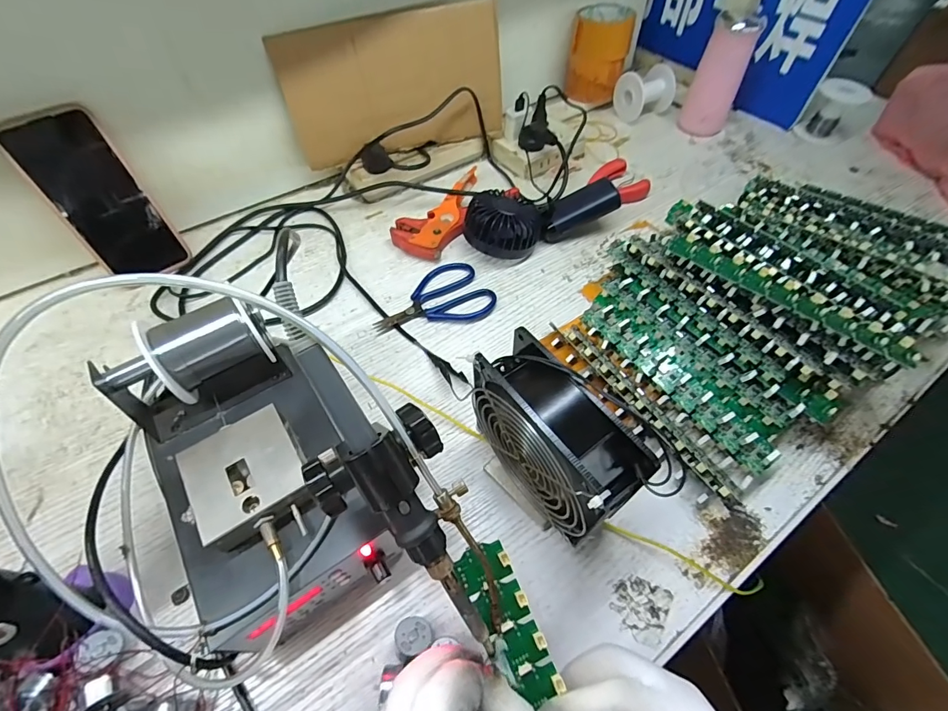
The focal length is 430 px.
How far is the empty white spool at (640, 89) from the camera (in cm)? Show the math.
Edge pixels: (612, 101), (676, 82)
Physical span ≈ 10.4 cm
Span in pixels = √((676 - 612)² + (101 - 82)²) = 67 px
Distance from the camera = focal length · physical span / span in pixels = 430 · 10.4 / 67 = 66.7 cm
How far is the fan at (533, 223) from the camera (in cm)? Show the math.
Edge pixels: (464, 223), (621, 204)
Physical span ≈ 18.9 cm
Span in pixels = √((621 - 464)² + (223 - 204)²) = 158 px
Distance from the camera = focal length · physical span / span in pixels = 430 · 18.9 / 158 = 51.4 cm
